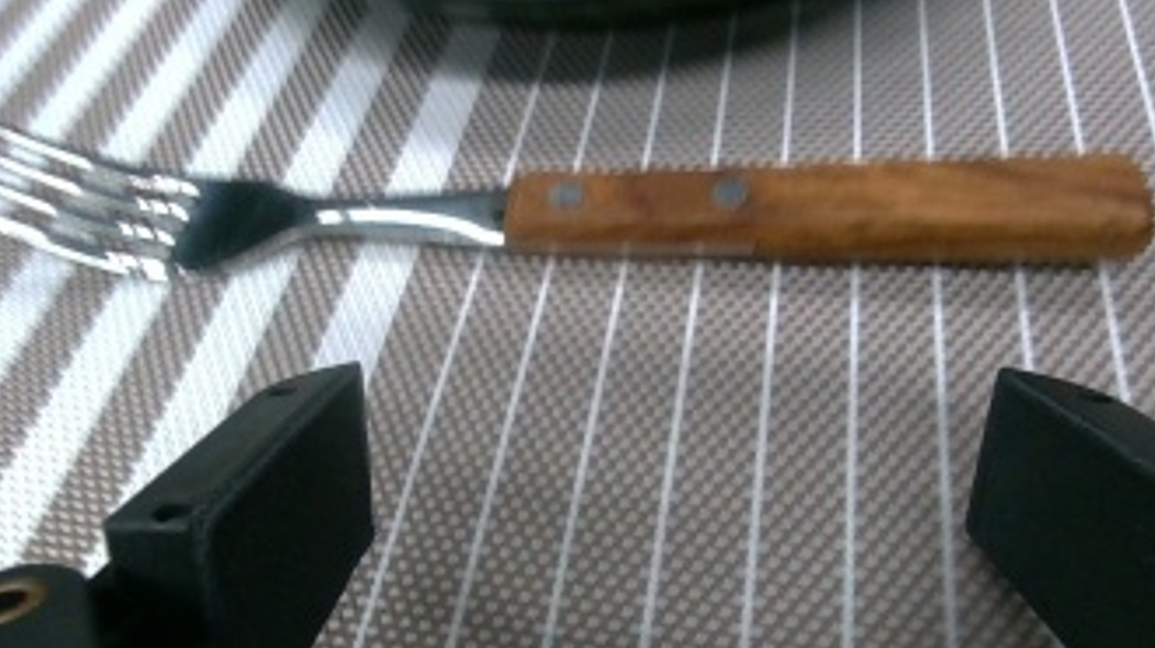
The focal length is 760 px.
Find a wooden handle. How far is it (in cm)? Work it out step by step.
Location: (999, 208)
Edge pixels: (505, 226), (1149, 206)
Apparent span = sqrt((1149 - 505)^2 + (226 - 206)^2) = 644 px
Real span ≈ 9.8 cm
Depth = focal length * real span / apparent span = 760 * 9.8 / 644 = 11.6 cm
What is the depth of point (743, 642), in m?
0.098
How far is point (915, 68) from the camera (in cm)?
14.8
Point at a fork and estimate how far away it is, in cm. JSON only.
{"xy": [155, 225], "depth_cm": 14.7}
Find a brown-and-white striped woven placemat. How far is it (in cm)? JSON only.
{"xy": [680, 604], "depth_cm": 10.2}
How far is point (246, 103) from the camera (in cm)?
16.4
